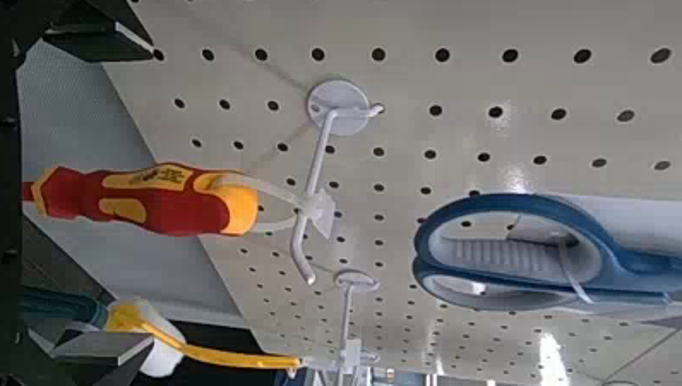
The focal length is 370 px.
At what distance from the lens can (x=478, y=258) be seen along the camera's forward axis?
0.425 ft

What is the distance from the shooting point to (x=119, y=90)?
215 millimetres

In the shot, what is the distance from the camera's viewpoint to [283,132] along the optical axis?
217 millimetres

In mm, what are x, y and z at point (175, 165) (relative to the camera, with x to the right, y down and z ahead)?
(-70, -12, 155)

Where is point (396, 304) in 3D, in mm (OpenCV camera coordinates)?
(51, 103, 340)

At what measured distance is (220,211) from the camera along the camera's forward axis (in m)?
0.143

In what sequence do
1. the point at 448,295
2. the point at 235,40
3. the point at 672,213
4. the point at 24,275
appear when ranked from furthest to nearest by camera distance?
1. the point at 24,275
2. the point at 235,40
3. the point at 448,295
4. the point at 672,213

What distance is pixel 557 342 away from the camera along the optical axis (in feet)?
1.139

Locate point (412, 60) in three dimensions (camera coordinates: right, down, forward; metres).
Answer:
(0.033, -0.061, 0.173)

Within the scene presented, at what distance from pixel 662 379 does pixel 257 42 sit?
1.594 ft

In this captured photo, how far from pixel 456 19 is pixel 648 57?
8.1 centimetres

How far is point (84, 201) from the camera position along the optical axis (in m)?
0.158

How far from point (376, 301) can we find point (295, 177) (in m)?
0.162

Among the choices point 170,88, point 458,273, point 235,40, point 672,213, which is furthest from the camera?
point 170,88

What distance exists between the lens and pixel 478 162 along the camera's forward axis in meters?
0.209

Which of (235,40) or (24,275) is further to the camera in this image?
(24,275)

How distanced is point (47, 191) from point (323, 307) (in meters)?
0.267

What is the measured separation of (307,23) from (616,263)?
0.151m

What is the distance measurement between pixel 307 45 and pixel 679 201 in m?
0.149

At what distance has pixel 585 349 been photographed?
13.81 inches

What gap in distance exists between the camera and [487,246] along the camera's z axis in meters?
0.131

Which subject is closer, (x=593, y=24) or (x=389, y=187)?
(x=593, y=24)
